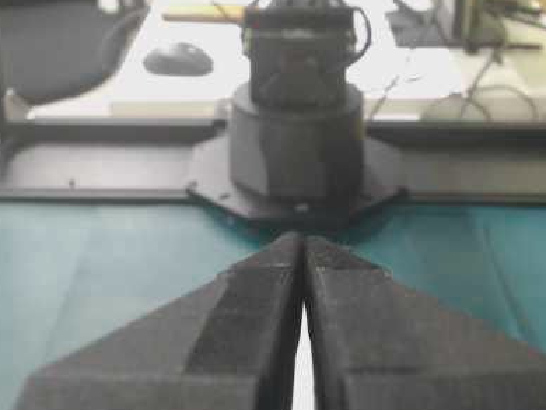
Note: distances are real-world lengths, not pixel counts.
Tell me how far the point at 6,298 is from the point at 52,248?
70 millimetres

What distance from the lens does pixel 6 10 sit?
2127 millimetres

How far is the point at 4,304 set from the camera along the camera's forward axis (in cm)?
63.5

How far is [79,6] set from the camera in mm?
2180

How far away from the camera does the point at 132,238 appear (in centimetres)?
71.5

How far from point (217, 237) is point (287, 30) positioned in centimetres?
18.4

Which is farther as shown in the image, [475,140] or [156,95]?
[156,95]

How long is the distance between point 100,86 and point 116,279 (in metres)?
1.18

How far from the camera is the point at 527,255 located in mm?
703

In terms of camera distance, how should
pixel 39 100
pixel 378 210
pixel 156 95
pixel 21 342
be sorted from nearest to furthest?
1. pixel 21 342
2. pixel 378 210
3. pixel 156 95
4. pixel 39 100

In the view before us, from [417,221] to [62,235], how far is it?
0.29 metres

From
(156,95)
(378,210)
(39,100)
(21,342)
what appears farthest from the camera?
(39,100)

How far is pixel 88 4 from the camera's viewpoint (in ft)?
7.16

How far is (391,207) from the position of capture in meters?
0.76

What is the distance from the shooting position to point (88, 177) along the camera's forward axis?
818 millimetres

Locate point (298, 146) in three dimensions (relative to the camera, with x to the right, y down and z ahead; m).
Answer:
(0.019, -0.044, 0.678)

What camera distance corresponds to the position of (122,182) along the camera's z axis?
807 mm

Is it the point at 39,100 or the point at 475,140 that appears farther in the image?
the point at 39,100

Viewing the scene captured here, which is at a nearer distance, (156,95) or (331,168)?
(331,168)

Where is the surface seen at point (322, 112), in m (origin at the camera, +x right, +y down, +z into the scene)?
(0.036, -0.068, 0.667)

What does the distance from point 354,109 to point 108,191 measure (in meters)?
0.23

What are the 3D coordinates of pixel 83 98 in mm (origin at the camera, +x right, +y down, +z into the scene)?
(-368, -206, 1780)

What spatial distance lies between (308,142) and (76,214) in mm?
207
